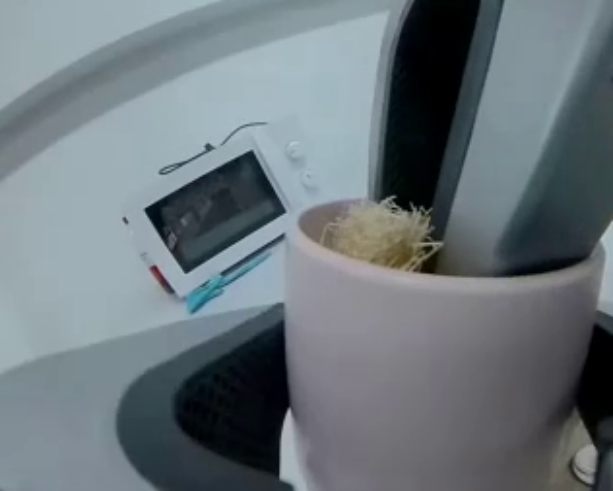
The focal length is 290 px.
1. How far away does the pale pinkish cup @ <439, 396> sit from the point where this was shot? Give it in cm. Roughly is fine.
4 cm.
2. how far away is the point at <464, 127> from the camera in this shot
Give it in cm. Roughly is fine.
5 cm.
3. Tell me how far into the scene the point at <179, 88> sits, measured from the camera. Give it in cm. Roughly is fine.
96 cm.
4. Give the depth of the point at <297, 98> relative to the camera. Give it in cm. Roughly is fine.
105 cm.
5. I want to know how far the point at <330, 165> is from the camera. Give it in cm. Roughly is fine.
114 cm.
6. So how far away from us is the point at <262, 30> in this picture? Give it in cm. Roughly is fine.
95 cm.
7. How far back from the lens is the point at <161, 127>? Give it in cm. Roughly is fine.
99 cm.
